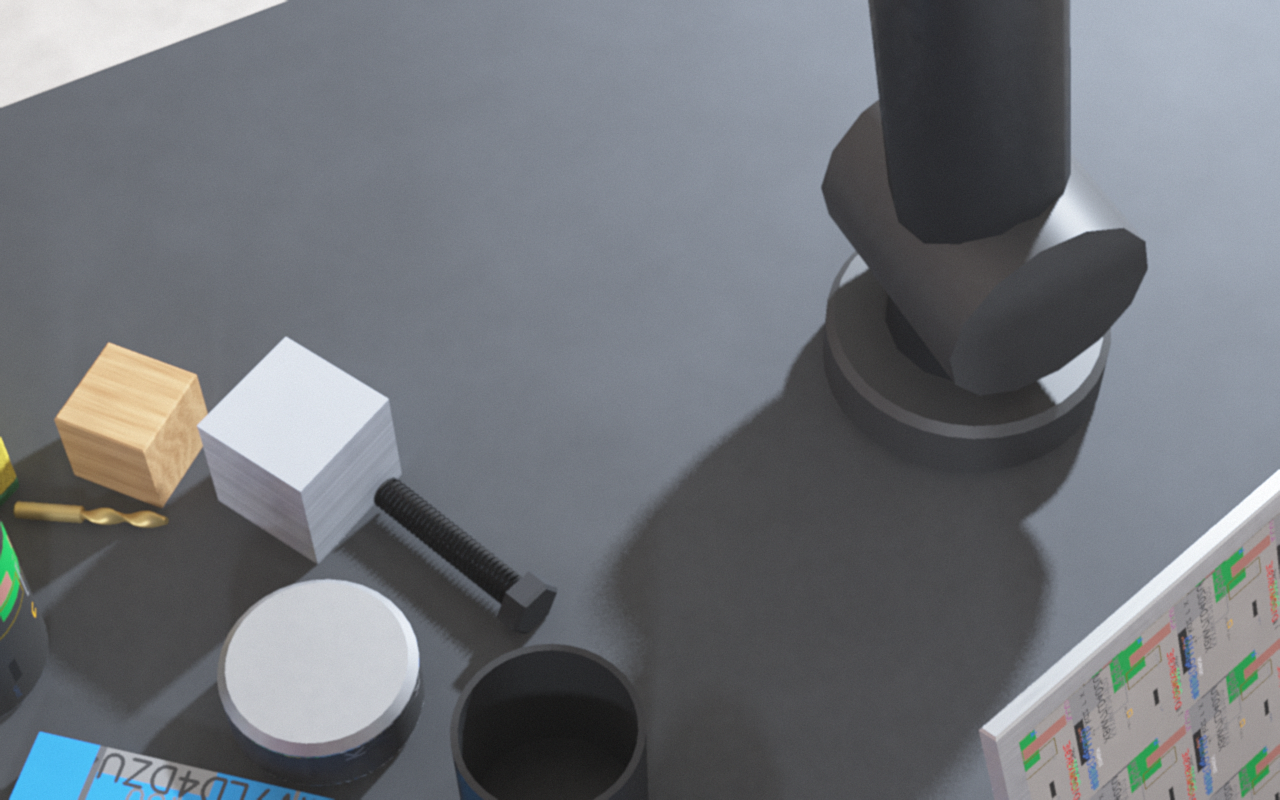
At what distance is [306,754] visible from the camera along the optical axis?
3.293ft

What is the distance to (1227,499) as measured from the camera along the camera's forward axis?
1105mm

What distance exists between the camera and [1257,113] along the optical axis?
4.068ft

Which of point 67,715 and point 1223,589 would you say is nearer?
point 1223,589

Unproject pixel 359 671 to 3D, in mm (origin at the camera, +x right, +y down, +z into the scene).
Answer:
(-118, 114, 1022)

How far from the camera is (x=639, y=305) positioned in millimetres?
1176

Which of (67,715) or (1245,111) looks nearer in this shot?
(67,715)

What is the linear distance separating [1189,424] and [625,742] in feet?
1.036

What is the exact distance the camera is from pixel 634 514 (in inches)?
43.56

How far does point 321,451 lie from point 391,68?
0.944 ft

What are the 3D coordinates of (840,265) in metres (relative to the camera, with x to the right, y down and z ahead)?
(0.098, -0.065, 1.188)

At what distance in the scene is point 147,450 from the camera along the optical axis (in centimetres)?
107.8

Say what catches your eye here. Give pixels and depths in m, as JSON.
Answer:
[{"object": "bolt", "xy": [470, 557], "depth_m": 1.072}, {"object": "can", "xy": [321, 682], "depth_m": 1.019}]

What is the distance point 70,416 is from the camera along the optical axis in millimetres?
1087

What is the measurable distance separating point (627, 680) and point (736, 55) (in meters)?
0.423

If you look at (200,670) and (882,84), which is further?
(200,670)

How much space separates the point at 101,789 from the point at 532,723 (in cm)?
18.1

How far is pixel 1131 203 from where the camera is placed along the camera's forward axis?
3.960 ft
